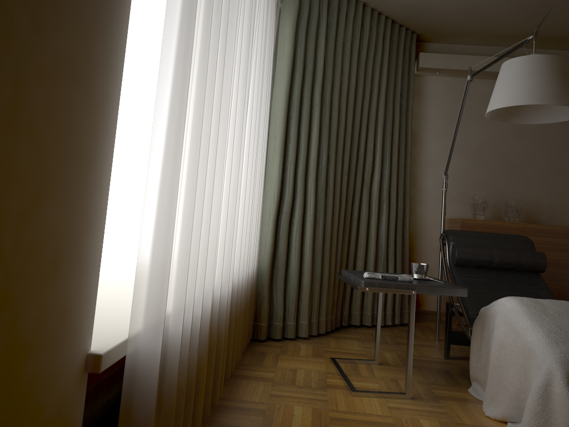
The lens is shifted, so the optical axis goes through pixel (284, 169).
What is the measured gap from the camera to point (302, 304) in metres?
3.24

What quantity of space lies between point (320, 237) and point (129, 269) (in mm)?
1412

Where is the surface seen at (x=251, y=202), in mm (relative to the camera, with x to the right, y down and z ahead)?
(-167, 171, 2520)

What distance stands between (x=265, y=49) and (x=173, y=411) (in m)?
1.95

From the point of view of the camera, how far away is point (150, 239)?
108cm

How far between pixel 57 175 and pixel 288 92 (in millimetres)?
2480

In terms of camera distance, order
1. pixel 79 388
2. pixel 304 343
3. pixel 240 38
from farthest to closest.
pixel 304 343 → pixel 240 38 → pixel 79 388

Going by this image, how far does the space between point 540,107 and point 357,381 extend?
5.78ft

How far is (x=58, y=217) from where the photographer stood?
2.74 feet

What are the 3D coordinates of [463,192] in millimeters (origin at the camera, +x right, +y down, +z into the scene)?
(1574, 205, 4311)

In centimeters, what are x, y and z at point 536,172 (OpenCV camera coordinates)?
(220, 2, 429)

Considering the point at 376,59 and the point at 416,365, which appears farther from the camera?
the point at 376,59

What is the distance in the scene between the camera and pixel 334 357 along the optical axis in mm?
2788

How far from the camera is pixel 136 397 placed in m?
1.05

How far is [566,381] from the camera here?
5.61 ft

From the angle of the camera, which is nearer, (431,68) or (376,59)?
(376,59)

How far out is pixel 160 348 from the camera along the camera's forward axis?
109cm

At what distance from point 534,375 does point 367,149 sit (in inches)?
88.3

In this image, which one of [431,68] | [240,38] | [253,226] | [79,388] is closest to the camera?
[79,388]

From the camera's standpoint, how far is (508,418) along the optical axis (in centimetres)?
204

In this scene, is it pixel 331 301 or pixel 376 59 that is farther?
pixel 376 59

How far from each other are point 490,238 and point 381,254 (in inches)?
34.6

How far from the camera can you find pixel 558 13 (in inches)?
145
